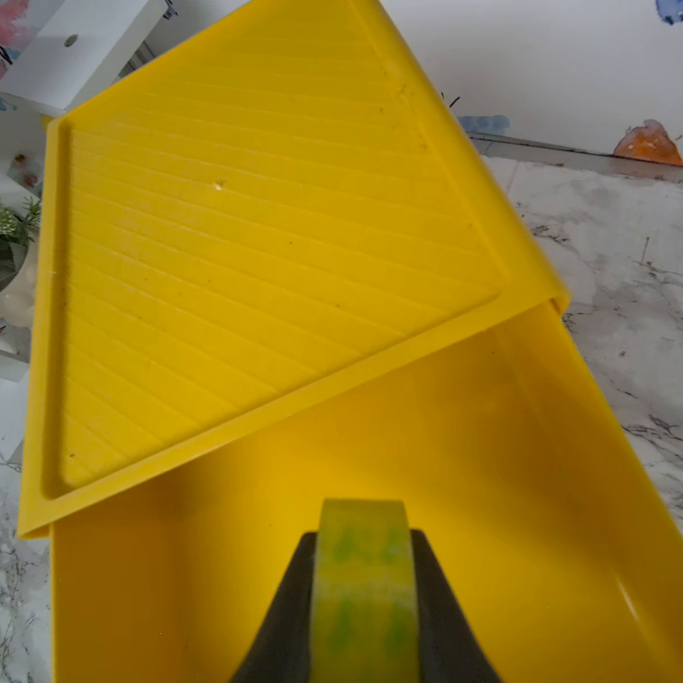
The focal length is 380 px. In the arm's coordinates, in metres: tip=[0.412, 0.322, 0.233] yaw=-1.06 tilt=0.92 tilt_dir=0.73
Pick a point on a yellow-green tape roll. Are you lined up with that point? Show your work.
Yellow-green tape roll: at (362, 596)
Where the gripper would land if it went straight down: (354, 557)
Gap right in the picture ~ 0.009 m
Gap up in the picture ~ -0.004 m
Picture right, in the arm's axes = (cos(yaw), sin(yaw)) = (cos(-1.06), sin(-1.06)) = (0.489, -0.872)
Picture up, in the arm's axes = (-sin(yaw), cos(yaw)) = (0.872, 0.489)
Move = gap right * picture right + gap up * picture up = 0.009 * (0.489, -0.872) + (-0.004) * (0.872, 0.489) = (0.001, -0.010) m
Target = tip + move = (0.412, 0.322) + (0.001, -0.010) = (0.413, 0.312) m
Distance to move = sqrt(0.001**2 + (-0.010)**2) = 0.010 m
Lined up (within 0.02 m)? 0.010 < 0.02, so yes
